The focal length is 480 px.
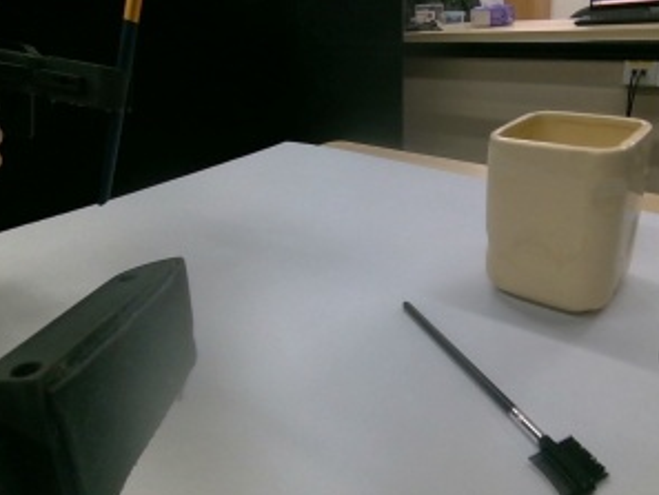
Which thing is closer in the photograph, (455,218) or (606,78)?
(455,218)

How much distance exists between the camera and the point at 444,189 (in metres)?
0.508

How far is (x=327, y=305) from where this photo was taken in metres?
0.343

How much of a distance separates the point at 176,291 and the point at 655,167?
62.44 inches

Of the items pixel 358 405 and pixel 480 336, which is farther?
pixel 480 336

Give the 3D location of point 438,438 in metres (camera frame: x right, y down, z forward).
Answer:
(0.053, 0.092, 0.228)

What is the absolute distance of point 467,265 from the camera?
366mm

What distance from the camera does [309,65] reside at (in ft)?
5.186

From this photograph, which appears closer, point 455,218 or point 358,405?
point 358,405

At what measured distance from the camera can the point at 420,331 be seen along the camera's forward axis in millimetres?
302

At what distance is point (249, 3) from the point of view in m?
1.479

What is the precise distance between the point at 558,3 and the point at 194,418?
276.2cm

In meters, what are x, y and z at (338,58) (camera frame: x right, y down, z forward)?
(0.032, -0.589, 1.497)

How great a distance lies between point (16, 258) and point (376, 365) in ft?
1.222

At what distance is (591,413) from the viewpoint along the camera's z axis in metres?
0.225

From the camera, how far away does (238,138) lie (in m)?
1.547

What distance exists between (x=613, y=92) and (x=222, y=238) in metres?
1.319

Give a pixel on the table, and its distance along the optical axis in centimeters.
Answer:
[340, 374], 27.8 centimeters
